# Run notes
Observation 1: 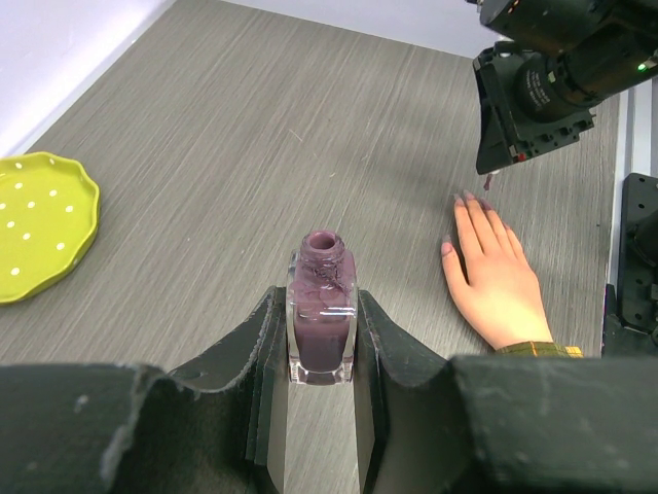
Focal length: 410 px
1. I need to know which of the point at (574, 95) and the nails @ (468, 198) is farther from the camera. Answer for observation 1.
The nails @ (468, 198).
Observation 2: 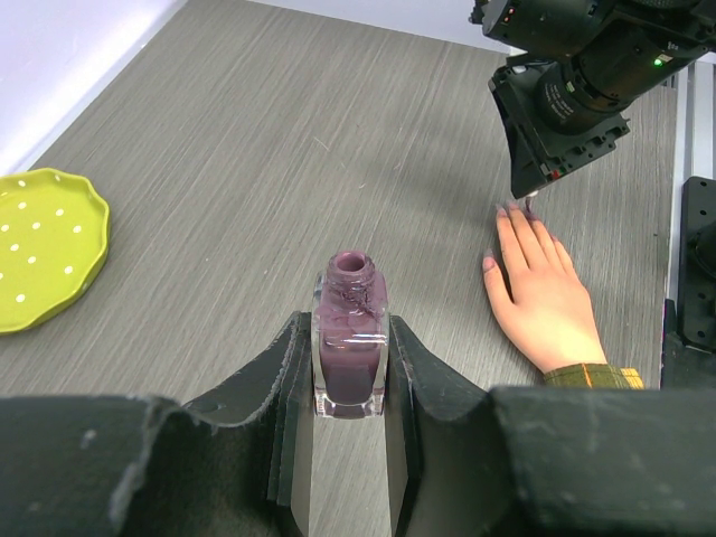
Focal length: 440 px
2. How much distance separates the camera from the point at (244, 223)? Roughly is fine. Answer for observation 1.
0.45 m.
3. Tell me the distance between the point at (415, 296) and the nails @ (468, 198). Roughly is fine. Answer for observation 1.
0.13 m.
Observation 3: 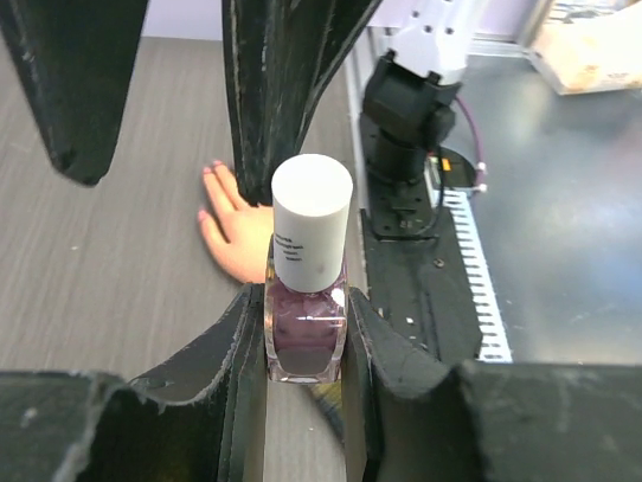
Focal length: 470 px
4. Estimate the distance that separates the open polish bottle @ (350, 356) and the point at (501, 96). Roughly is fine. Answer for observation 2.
0.31 m.
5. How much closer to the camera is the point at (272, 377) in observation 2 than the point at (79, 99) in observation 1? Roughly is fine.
0.47 m.
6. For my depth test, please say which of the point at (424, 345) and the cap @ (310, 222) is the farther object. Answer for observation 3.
The point at (424, 345).
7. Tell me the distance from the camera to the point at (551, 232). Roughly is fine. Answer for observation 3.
0.52 m.
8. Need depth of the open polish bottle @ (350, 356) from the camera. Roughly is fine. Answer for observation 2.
0.11 m.
